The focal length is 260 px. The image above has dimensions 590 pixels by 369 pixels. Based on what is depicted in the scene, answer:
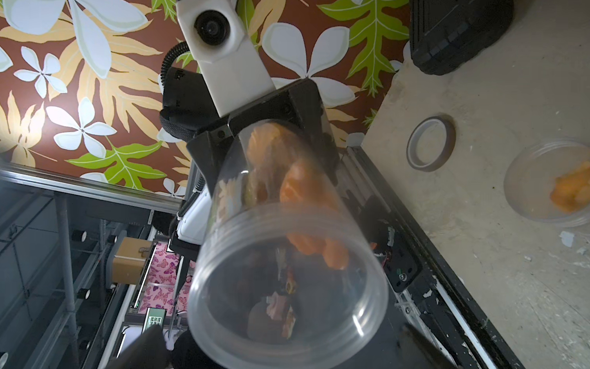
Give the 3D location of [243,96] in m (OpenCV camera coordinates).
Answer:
(-0.040, -0.062, 0.199)

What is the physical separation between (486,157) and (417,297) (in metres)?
0.232

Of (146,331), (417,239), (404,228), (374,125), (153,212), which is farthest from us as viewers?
(153,212)

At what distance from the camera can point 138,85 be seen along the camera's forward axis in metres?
0.584

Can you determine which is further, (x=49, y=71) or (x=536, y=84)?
(x=49, y=71)

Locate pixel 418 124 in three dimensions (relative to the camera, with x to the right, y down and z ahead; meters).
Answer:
(0.241, -0.110, 0.540)

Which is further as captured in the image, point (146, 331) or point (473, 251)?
point (473, 251)

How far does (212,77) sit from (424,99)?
1.565 ft

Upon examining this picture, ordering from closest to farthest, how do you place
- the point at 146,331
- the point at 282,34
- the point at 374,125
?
the point at 146,331, the point at 282,34, the point at 374,125

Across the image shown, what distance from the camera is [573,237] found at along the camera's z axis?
0.295m

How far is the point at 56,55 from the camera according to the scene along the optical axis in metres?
0.525

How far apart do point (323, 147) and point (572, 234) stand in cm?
31.3

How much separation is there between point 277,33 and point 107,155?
0.513 m

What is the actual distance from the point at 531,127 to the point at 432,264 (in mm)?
222

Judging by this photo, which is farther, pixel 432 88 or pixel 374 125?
pixel 374 125

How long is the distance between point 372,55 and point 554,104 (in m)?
0.398

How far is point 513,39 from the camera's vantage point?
1.306ft

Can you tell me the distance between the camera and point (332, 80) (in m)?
0.671

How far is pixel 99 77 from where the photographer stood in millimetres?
561

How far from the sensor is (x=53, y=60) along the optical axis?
529mm

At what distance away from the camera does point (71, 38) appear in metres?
0.516

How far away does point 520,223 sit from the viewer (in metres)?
0.342

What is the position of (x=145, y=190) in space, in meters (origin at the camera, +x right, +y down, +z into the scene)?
(-0.428, 0.017, 0.721)
